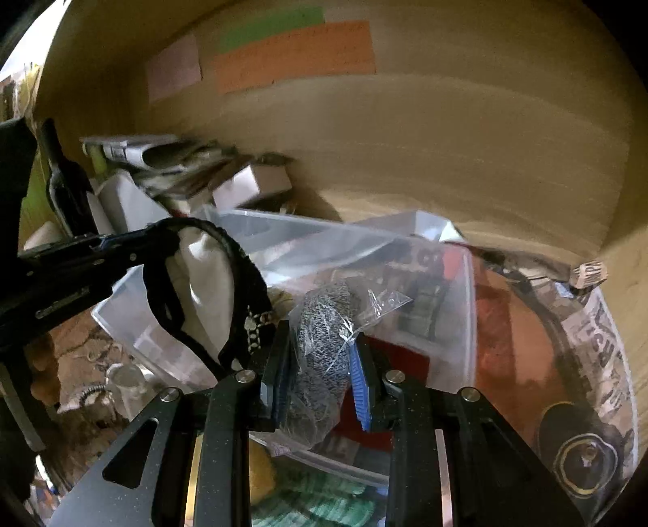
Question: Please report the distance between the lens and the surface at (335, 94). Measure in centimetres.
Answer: About 21.9 cm

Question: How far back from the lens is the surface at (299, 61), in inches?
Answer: About 8.0 in

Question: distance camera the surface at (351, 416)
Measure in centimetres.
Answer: About 14.7 cm

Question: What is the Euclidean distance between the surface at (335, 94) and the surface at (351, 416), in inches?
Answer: About 11.6 in

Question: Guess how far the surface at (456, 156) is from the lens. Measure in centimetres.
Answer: About 21.0 cm

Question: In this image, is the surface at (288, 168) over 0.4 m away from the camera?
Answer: No

